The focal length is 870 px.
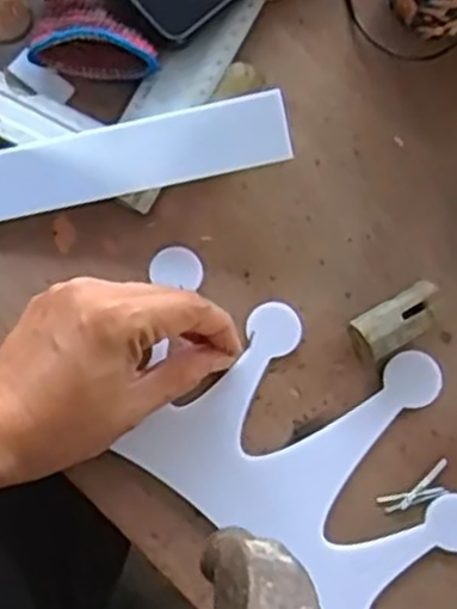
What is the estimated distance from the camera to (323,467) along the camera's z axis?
1.561 feet

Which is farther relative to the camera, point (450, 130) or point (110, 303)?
point (450, 130)

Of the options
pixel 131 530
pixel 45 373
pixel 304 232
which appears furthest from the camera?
pixel 304 232

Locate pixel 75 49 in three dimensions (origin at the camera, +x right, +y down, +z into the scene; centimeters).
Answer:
(-8.7, -14.5, 50.0)

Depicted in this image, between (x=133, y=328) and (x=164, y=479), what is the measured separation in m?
0.100

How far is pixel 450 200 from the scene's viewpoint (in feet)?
1.695

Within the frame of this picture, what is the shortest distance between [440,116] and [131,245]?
0.197 metres

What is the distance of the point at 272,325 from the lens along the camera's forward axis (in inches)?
19.25

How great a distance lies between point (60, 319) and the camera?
41.2 centimetres

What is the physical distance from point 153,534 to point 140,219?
177 millimetres

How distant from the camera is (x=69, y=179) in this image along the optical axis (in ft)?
1.584

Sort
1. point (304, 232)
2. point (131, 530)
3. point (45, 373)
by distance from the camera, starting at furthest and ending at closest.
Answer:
point (304, 232)
point (131, 530)
point (45, 373)

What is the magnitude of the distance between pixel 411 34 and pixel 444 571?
312mm

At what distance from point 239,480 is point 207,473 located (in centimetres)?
1.8

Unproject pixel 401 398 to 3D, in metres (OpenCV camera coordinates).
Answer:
(0.095, 0.052, 0.487)

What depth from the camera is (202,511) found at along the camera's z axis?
464 millimetres

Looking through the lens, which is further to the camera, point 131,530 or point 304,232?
point 304,232

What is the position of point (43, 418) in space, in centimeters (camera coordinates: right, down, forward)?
(-8.6, 5.3, 39.7)

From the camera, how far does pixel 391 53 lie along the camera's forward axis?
0.536 m

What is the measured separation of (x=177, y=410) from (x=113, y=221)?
11.4 centimetres

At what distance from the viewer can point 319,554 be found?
18.20 inches

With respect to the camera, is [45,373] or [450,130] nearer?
[45,373]

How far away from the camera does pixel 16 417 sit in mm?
398
